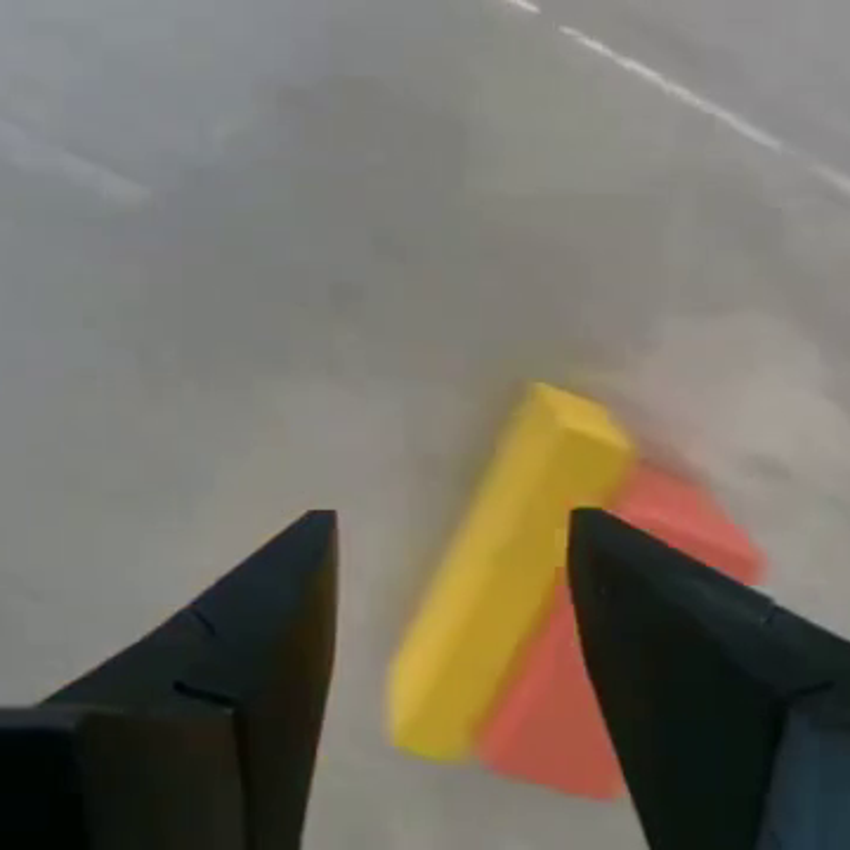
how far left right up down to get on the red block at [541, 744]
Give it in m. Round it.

0.02 metres to the right and 0.05 metres down, then it's aligned.

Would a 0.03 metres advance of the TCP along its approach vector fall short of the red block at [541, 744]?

No.

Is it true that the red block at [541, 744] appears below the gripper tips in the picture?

Yes.

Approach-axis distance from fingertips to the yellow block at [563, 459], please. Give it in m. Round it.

0.02 metres forward.

